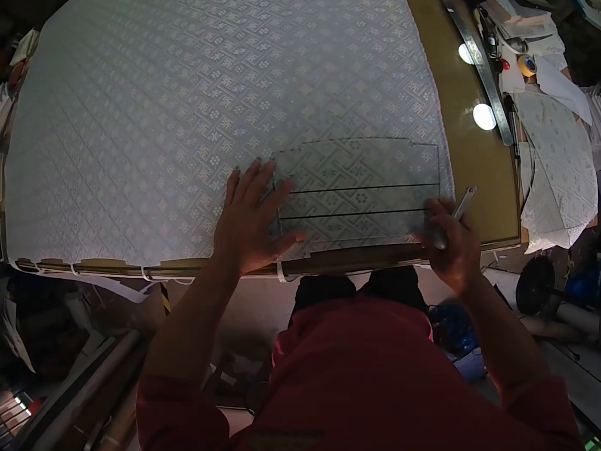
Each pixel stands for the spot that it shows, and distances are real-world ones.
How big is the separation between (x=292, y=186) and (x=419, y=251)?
0.742ft

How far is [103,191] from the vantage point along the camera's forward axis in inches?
17.81

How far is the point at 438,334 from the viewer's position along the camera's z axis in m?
1.137

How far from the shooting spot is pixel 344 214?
40.0 cm

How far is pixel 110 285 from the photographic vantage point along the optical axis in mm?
1169

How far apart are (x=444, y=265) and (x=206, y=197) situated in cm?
39.5

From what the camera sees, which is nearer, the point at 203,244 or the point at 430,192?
the point at 430,192

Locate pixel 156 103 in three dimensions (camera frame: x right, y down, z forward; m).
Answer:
(-0.294, -0.234, 0.429)

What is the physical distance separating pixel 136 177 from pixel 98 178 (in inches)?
5.07

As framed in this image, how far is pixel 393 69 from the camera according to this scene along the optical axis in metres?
0.378

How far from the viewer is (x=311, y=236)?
40.6 centimetres

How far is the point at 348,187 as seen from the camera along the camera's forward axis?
39.7 cm

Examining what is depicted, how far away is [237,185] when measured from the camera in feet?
1.309

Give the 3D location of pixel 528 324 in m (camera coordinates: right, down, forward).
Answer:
(1.372, 0.644, 1.082)

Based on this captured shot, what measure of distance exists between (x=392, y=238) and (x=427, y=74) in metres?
0.297

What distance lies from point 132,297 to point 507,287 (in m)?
2.240

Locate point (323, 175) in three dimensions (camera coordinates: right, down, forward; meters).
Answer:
(0.034, -0.077, 0.400)

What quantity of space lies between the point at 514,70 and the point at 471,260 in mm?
448

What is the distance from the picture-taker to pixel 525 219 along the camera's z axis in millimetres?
376

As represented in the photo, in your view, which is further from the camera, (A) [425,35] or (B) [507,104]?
(A) [425,35]
